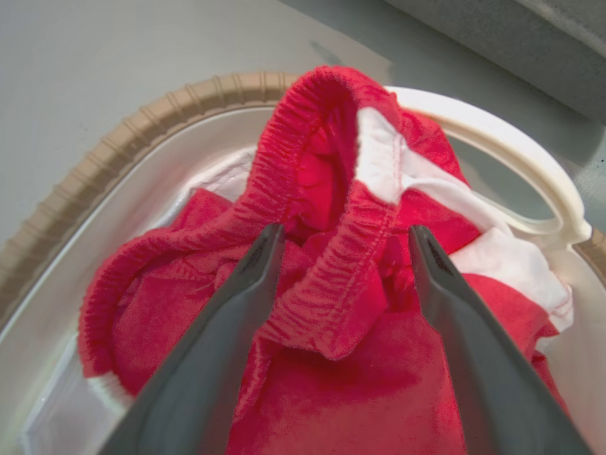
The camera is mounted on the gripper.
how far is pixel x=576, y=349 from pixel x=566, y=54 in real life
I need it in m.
About 0.214 metres.

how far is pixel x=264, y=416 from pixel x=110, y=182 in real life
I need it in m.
About 0.099 metres.

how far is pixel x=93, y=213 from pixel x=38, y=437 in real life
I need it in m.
About 0.088 metres.

